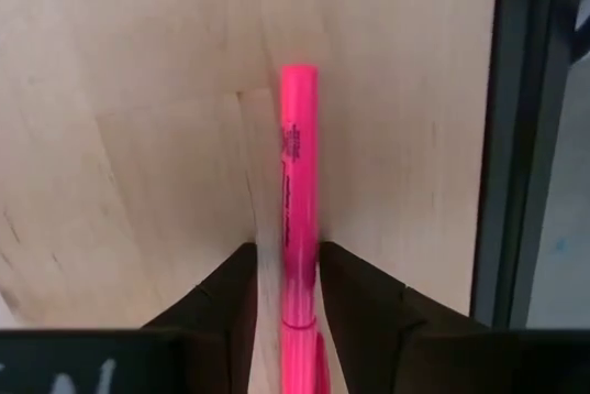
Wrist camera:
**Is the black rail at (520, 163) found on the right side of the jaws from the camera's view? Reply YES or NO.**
YES.

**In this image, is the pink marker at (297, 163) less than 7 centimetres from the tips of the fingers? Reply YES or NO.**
YES.

